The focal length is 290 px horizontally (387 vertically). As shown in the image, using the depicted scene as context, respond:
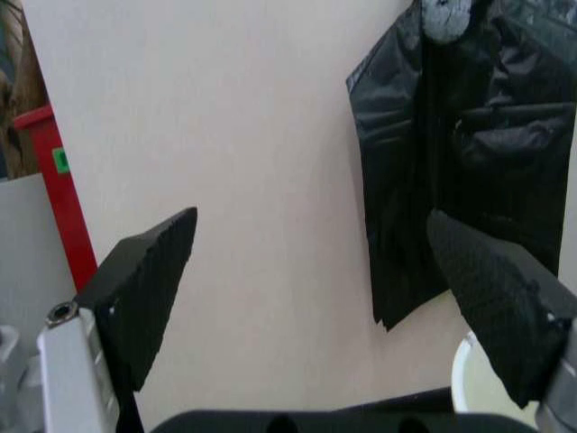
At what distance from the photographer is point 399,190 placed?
44.8cm

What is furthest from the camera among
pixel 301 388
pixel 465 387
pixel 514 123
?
pixel 301 388

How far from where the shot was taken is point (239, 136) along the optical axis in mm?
480

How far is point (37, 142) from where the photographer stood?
62.0cm

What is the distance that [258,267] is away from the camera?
1.727 feet

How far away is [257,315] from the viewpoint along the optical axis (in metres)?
0.545

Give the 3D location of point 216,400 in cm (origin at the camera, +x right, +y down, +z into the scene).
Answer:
(-14.0, 27.3, 58.3)

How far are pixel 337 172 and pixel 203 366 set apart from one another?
0.377 meters

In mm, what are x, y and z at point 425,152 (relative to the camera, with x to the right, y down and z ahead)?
(213, -74, 447)

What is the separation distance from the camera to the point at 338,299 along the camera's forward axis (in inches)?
21.25

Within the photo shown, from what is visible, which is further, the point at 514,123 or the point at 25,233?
the point at 25,233

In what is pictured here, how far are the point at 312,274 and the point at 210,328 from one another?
0.207 meters

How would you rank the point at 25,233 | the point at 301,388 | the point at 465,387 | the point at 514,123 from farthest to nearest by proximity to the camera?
the point at 25,233 → the point at 301,388 → the point at 514,123 → the point at 465,387

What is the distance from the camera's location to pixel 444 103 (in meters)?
0.429

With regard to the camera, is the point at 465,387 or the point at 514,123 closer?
the point at 465,387

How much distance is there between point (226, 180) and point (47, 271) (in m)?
0.572

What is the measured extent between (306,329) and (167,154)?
1.116ft

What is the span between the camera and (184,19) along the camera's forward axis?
0.443 m

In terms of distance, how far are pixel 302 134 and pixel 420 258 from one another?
9.68 inches

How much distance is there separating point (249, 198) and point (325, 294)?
0.191 metres

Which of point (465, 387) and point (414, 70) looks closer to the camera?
point (465, 387)

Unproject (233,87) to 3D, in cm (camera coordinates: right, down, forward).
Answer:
(-8.5, -15.5, 46.4)

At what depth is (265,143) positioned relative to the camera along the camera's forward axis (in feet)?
1.582
